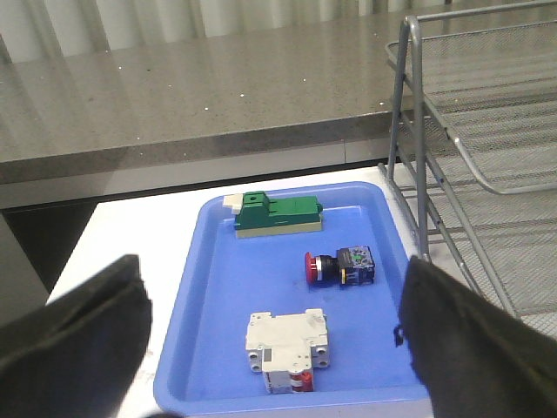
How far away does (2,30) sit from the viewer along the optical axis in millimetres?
1166

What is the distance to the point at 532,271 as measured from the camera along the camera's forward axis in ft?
1.54

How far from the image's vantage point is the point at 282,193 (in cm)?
61.6

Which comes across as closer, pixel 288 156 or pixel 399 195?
pixel 399 195

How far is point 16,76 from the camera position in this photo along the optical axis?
3.619ft

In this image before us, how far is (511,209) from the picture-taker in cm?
55.2

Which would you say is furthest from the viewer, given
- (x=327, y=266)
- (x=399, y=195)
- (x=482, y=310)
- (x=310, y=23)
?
(x=310, y=23)

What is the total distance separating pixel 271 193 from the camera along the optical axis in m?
0.62

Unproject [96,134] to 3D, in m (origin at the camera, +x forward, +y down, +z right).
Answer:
(0.722, -0.093, -0.308)

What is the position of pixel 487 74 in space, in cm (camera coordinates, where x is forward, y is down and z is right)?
(56.1, -15.0, 27.2)

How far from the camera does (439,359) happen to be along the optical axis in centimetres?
9.3

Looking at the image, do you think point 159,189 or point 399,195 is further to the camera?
point 159,189

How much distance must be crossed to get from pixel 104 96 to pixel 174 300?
540 mm

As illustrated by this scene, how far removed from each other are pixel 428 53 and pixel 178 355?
505 millimetres

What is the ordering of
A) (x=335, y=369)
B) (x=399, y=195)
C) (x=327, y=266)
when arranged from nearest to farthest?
(x=335, y=369), (x=327, y=266), (x=399, y=195)

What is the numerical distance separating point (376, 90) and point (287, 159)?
19.4 cm

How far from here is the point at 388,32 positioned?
3.288 feet

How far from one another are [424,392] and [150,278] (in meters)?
0.35

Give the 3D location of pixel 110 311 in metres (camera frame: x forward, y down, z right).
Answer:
(0.087, 0.025, -0.034)

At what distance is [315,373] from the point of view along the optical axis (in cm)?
40.7

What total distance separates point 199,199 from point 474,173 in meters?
0.44

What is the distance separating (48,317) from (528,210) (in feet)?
1.94

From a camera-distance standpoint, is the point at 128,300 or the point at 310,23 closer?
the point at 128,300
